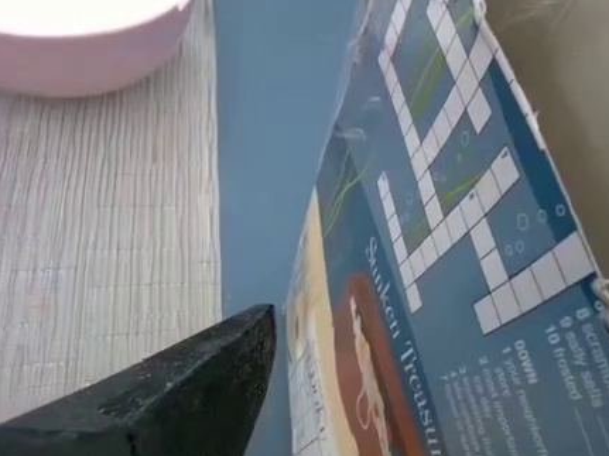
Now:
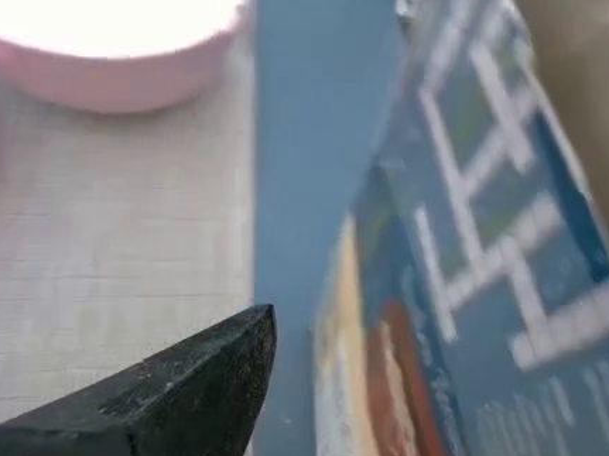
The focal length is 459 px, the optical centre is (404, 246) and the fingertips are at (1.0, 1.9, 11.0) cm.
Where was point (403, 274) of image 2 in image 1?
[367, 246]
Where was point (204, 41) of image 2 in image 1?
[160, 16]
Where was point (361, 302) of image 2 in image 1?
[328, 279]
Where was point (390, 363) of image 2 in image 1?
[359, 338]
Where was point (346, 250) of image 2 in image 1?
[313, 226]
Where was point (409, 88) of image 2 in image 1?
[366, 52]
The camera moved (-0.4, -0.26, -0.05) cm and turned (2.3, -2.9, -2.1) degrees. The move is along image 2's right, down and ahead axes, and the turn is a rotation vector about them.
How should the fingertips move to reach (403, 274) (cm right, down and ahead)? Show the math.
Same point in image 1: (367, 246)
Lens distortion: small
Without the rotation = (367, 246) rotated by (-2.3, 2.9, 2.1) degrees = (390, 263)
Shift in x = 390 - 403 = -13 px
Pixels from centre = 390 - 404 = -14 px
Depth = (focal length * move right - pixels from centre * move ahead) / shift = (459 * (-0.4) - (-14) * (-0.05)) / (-13) = (-183.6 - 0.7) / (-13) = -184.3 / (-13) = 14.2 cm
Right of the camera = (x - centre x) * depth / focal length = (403 - 404) * 14.2 / 459 = 0.0 cm
Down from the camera = (y - centre y) * depth / focal length = (274 - 246) * 14.2 / 459 = 0.9 cm
From the fingertips = (right, down, depth) - fingertips = (0.0, 0.9, 14.2) - (1.0, 1.9, 11.0) = (-1.0, -1.0, 3.2) cm
Is that point where the fingertips would close? no
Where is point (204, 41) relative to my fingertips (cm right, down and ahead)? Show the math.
Same point in image 1: (160, 16)
Lens distortion: small
Without the rotation = (160, 16) rotated by (-2.3, 2.9, 2.1) degrees = (201, 36)
Shift in y = 36 - 41 = -5 px, too small to triangulate
Depth ≈ 27.2 cm
Right of the camera ≈ -12.0 cm
Down from the camera ≈ -12.3 cm
From the fingertips = (right, down, depth) - fingertips = (-12.0, -12.3, 27.2) - (1.0, 1.9, 11.0) = (-13.0, -14.2, 16.2) cm
Is that point where the fingertips would close? no
